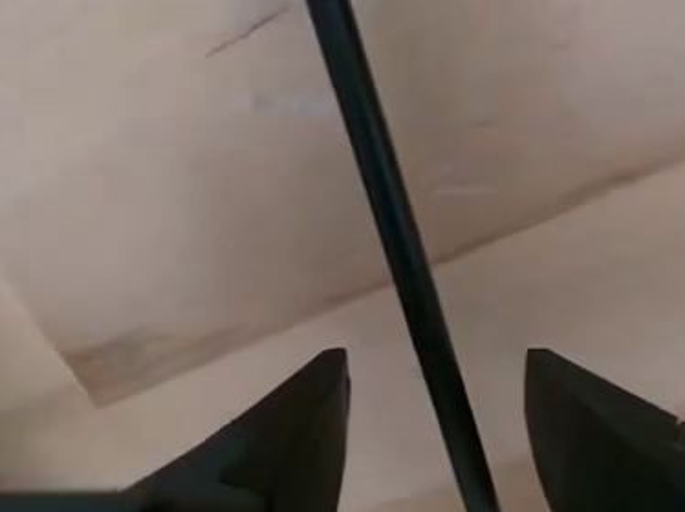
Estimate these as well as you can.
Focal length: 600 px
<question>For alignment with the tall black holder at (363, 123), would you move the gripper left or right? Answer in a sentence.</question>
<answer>In the photo, the tall black holder at (363, 123) is found to the left of the gripper.</answer>
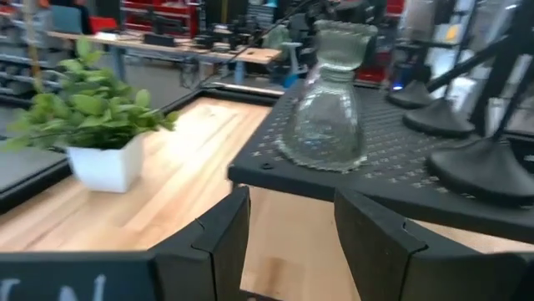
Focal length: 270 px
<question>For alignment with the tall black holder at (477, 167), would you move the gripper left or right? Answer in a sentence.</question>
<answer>In the photo, the tall black holder at (477, 167) is found to the right of the gripper.</answer>
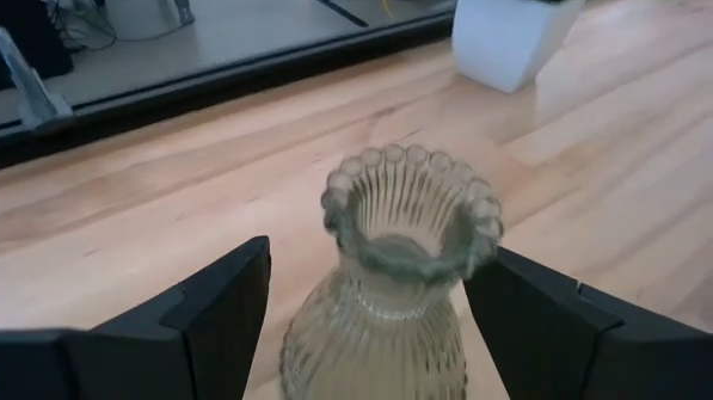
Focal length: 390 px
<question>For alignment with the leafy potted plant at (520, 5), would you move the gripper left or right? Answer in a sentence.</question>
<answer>In the photo, the leafy potted plant at (520, 5) is found to the right of the gripper.</answer>
